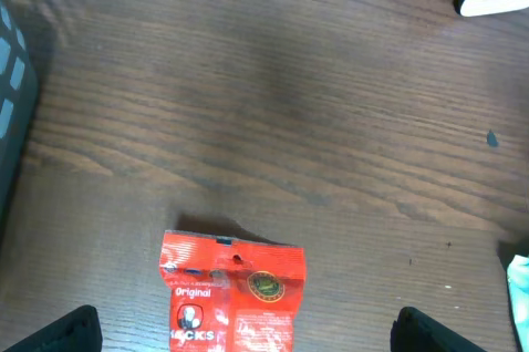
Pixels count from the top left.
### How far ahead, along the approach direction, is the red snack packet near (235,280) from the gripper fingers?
134 millimeters

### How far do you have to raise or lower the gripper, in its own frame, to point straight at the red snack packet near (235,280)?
Down by 92 millimeters

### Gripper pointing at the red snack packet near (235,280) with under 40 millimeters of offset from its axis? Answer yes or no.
No

